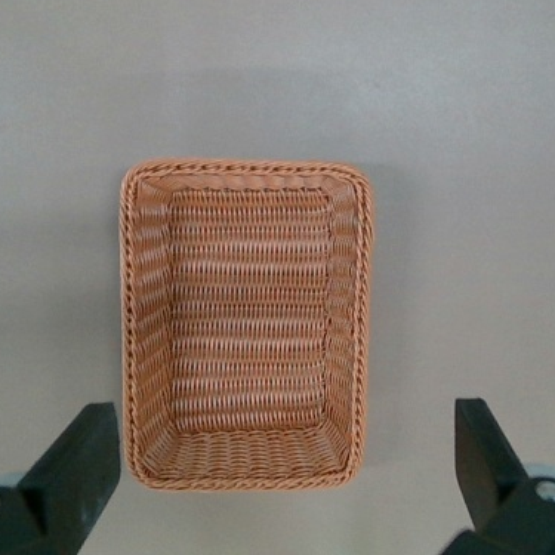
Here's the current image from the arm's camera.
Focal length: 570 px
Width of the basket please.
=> About 23.9 centimetres.
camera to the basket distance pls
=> About 61.7 centimetres.
